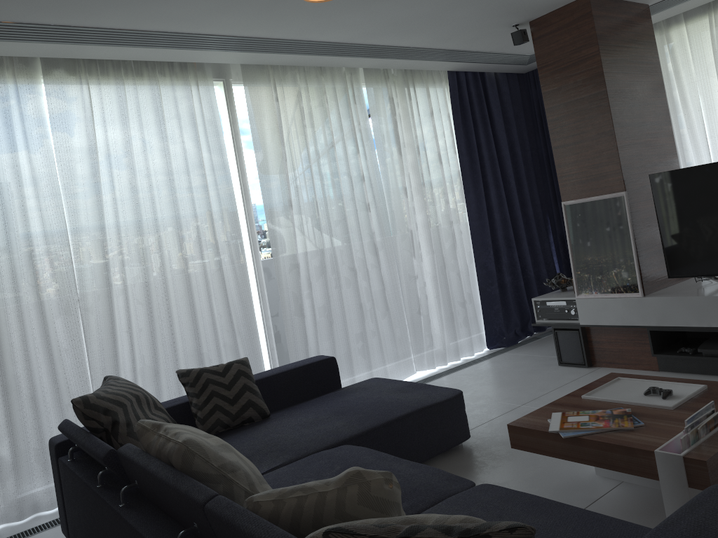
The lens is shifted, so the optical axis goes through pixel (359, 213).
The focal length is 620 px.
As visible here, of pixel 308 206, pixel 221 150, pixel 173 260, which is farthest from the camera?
pixel 308 206

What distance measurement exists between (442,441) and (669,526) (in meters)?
1.99

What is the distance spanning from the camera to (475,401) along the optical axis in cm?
412

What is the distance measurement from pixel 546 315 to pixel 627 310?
0.71 metres

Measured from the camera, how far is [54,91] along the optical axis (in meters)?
3.72

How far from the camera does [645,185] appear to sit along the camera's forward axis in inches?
168

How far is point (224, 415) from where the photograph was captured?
10.5 ft

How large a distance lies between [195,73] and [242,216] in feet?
3.41

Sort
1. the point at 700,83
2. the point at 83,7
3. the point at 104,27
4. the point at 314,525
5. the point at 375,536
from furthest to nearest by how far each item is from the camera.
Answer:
1. the point at 700,83
2. the point at 104,27
3. the point at 83,7
4. the point at 314,525
5. the point at 375,536

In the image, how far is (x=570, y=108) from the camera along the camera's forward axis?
436cm

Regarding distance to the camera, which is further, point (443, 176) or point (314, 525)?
point (443, 176)

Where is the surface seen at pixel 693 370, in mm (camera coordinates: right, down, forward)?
(2101, 989, 3895)

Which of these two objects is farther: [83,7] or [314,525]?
[83,7]

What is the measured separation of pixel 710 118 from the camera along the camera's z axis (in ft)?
16.5

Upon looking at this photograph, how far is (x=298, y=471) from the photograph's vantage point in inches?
98.9

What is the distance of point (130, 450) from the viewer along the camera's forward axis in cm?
220

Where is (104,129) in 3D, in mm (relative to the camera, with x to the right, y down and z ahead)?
(-1580, -522, 3851)

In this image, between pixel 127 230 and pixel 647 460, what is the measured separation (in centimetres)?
312

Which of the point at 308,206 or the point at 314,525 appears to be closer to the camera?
the point at 314,525

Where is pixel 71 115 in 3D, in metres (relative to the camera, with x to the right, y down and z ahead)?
(-1.75, -0.60, 3.77)

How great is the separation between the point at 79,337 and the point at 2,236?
71 centimetres

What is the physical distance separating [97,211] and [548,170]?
429cm

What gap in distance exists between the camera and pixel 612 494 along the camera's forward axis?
2530mm
